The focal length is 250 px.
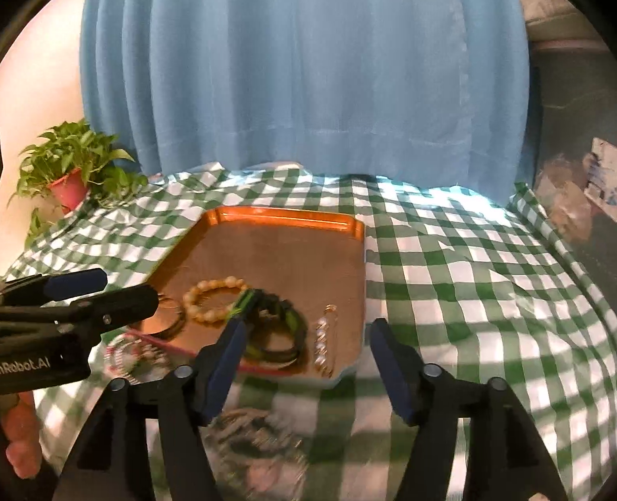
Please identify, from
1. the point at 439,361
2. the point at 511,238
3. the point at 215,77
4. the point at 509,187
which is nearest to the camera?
the point at 439,361

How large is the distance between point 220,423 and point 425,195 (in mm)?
510

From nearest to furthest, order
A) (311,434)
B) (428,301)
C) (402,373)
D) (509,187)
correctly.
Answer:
1. (402,373)
2. (311,434)
3. (428,301)
4. (509,187)

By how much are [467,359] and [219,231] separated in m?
0.36

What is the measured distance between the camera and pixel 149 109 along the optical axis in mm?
472

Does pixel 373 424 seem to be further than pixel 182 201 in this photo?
No

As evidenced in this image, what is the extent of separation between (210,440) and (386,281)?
0.23m

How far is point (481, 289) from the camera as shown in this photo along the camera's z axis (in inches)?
9.28

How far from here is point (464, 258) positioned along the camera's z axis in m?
0.27

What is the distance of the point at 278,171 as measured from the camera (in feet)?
1.81

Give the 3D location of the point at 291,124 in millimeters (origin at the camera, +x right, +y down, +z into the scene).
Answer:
(-39, -285, 501)

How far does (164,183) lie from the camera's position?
0.58 m

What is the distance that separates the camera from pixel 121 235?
1.148ft

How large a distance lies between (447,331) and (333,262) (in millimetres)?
157

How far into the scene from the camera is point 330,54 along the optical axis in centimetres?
33.0

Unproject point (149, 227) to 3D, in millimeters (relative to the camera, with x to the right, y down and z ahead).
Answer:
(-276, -42, 360)

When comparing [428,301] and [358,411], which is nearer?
[358,411]

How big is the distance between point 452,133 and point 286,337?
44.0cm

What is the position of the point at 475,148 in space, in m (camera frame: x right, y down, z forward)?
(0.327, -0.203, 0.366)

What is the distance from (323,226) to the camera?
1.184ft

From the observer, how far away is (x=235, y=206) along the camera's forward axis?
0.39 metres

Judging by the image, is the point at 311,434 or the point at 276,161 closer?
the point at 311,434

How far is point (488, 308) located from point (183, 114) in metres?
0.71
